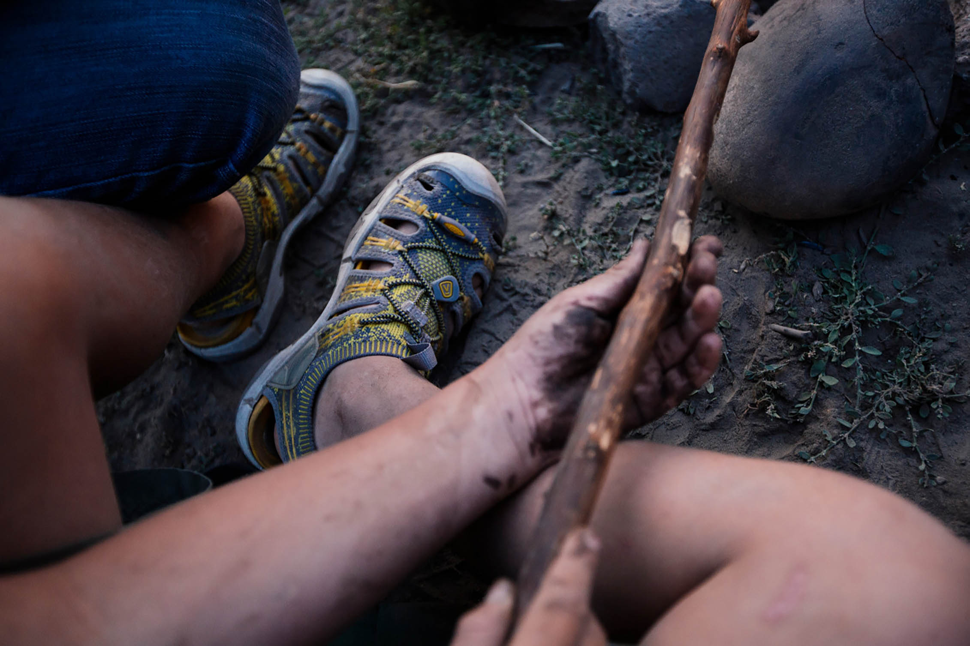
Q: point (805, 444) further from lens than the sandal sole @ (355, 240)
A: no
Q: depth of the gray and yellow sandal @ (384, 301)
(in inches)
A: 16.2
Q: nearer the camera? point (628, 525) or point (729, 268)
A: point (628, 525)
